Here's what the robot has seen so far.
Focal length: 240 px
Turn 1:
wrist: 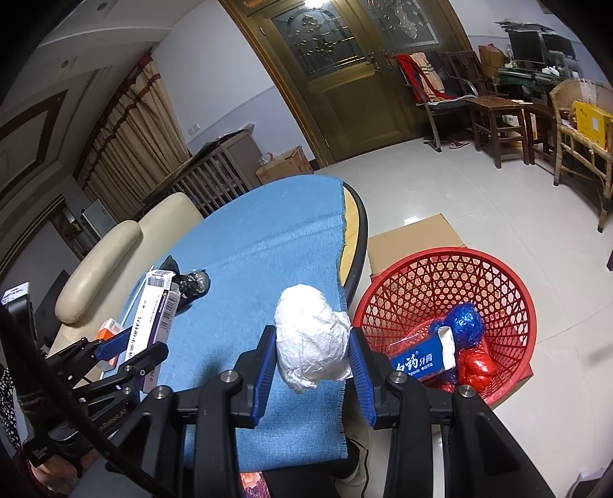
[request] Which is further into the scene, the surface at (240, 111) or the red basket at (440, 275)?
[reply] The surface at (240, 111)
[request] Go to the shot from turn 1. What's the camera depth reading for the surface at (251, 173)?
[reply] 2.239 meters
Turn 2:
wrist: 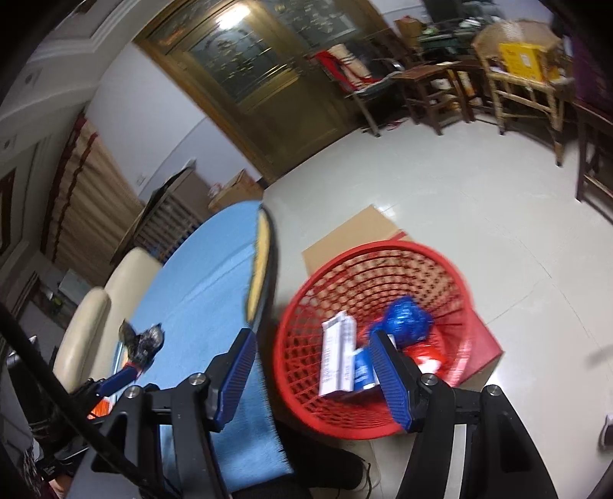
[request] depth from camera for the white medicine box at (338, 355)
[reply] 0.295 meters
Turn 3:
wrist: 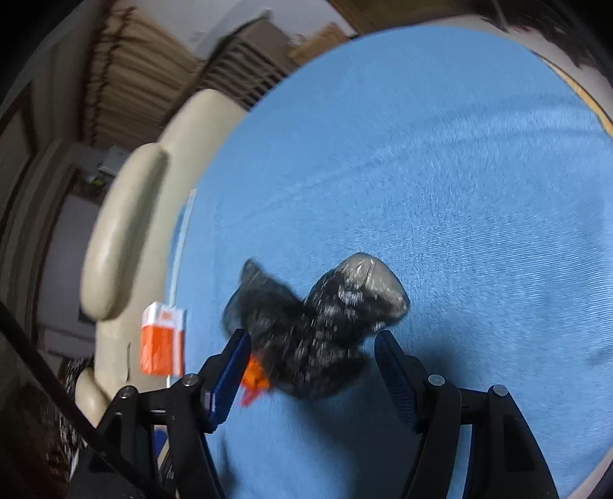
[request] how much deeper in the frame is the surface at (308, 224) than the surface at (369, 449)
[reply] 0.107 meters
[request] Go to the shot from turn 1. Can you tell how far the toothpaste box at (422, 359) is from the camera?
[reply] 0.273 meters
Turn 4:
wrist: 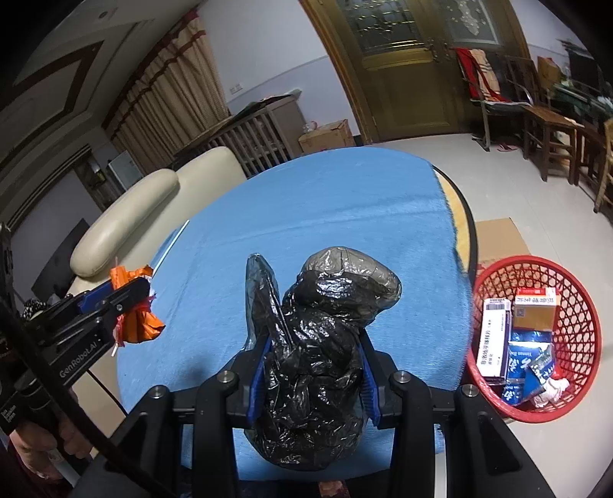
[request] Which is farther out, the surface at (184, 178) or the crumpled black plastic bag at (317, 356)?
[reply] The surface at (184, 178)
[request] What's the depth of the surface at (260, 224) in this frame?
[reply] 0.540 meters
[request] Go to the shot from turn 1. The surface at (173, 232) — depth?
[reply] 0.970 meters
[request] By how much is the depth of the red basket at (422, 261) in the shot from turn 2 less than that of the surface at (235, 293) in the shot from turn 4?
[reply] 0.123 meters
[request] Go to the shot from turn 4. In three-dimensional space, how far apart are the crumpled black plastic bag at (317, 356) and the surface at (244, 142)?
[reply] 2.395 meters
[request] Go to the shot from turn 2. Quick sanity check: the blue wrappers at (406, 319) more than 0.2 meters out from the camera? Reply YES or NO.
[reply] YES
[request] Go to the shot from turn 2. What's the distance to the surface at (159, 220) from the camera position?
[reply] 1.995 meters
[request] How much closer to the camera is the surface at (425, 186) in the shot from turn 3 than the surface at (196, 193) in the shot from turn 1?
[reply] 2.069 meters
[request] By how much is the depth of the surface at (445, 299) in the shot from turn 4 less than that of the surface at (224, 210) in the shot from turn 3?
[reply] 0.165 meters
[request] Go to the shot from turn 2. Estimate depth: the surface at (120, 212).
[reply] 2.417 meters
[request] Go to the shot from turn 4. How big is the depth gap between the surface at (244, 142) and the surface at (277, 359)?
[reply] 1.918 meters
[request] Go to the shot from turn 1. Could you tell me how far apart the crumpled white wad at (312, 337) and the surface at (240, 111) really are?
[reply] 2.867 meters
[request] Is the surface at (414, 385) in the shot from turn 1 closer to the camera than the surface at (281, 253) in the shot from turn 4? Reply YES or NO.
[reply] YES
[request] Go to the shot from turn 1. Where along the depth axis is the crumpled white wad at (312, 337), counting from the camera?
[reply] 0.110 meters
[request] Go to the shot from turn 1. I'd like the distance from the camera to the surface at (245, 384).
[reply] 0.077 meters
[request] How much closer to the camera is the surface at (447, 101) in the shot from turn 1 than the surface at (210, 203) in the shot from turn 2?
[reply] 0.962 meters
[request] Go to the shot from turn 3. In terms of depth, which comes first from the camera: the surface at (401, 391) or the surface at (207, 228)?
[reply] The surface at (401, 391)
